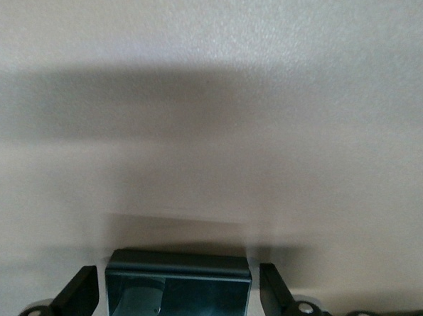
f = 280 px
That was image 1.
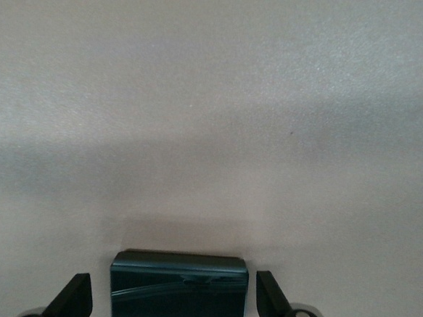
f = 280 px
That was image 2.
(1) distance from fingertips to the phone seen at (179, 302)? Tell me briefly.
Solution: The distance separating the phone seen at (179, 302) from the fingertips is 2.0 centimetres.
